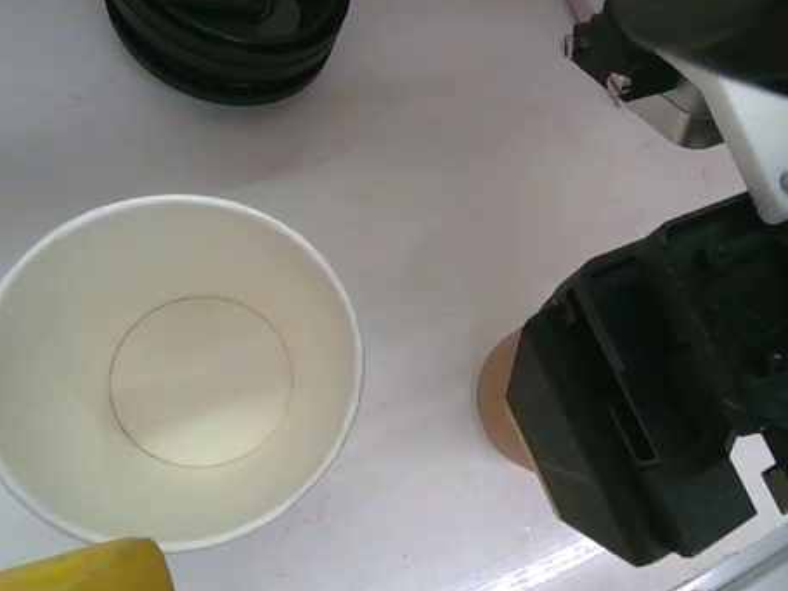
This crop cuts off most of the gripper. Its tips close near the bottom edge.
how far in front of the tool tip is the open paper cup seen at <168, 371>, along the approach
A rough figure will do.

14cm

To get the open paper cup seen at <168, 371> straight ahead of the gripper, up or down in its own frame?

Down

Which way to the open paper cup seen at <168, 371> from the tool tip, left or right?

Left

